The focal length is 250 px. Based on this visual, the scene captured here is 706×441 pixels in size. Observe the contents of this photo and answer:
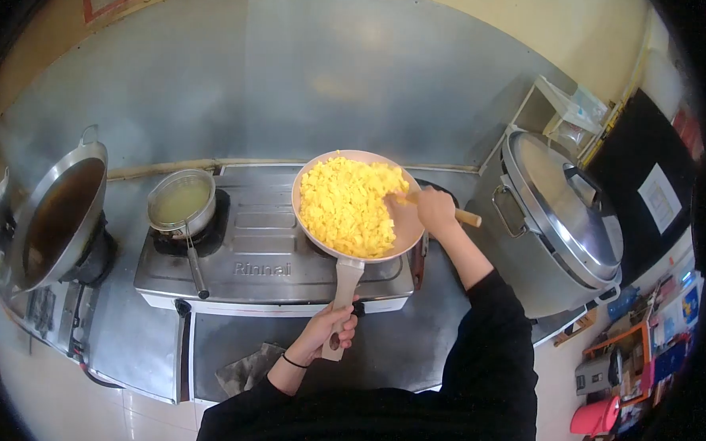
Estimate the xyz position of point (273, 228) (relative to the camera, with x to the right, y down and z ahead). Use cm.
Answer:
(-19.6, 2.1, 58.4)

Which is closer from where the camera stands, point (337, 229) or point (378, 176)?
point (337, 229)

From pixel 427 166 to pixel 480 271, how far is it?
69.3cm

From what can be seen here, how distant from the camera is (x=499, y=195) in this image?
43.7cm

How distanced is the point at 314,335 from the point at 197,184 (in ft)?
1.587

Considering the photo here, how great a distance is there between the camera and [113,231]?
22.56 inches

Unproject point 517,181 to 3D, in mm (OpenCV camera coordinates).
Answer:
(331, -75, 406)

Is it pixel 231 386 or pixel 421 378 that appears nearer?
pixel 231 386

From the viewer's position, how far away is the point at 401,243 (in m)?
0.549

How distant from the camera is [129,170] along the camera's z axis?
688mm

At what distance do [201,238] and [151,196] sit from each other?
6.99 inches

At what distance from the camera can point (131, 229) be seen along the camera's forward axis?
605 mm

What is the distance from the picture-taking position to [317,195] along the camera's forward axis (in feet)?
1.776

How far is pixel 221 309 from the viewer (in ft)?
1.625

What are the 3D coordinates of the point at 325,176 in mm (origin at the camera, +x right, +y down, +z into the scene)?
(-63, -104, 566)

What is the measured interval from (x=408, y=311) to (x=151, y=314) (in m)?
0.713

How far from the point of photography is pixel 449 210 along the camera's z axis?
41.5 centimetres

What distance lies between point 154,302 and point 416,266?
70.9 cm

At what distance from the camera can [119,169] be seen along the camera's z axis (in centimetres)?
66.9

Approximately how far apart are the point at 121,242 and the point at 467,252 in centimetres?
101.2
